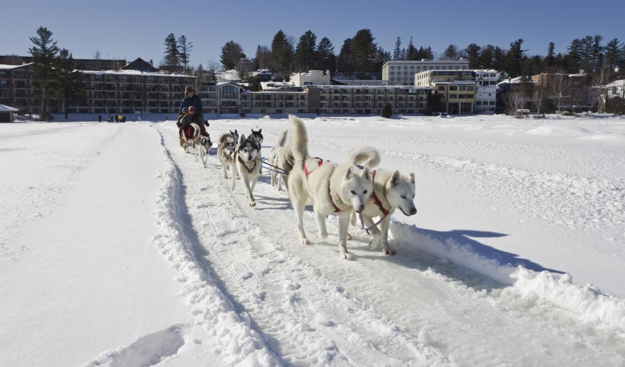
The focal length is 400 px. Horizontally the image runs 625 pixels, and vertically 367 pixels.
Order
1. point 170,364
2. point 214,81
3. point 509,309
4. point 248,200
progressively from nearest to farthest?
1. point 170,364
2. point 509,309
3. point 248,200
4. point 214,81

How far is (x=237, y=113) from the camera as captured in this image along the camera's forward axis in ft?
221

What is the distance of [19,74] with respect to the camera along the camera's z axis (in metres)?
64.6

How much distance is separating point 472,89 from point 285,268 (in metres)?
71.7

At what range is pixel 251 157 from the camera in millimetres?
6750

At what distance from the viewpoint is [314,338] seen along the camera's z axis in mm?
2705

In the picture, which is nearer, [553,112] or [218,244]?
[218,244]

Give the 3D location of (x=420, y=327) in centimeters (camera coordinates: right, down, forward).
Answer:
(78, 104, 290)

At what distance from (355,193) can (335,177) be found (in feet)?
1.12

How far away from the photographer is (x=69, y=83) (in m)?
60.8

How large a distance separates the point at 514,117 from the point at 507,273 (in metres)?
58.3

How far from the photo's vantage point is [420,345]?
2.66 meters

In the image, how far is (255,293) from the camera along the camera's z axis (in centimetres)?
333

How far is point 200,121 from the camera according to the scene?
12.8 m

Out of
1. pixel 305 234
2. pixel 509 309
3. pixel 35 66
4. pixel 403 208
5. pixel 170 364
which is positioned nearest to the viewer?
pixel 170 364

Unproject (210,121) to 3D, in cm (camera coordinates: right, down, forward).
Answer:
(-1283, -778, 5056)

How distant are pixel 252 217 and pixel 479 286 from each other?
3.24 metres

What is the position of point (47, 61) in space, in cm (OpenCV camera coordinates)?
(-3978, -1834, 6062)

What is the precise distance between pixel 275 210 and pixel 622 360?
14.8 feet

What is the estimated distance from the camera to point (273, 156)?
26.5ft

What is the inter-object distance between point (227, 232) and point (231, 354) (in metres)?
2.67

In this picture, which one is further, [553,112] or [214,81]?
[214,81]

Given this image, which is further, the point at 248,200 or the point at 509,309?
the point at 248,200
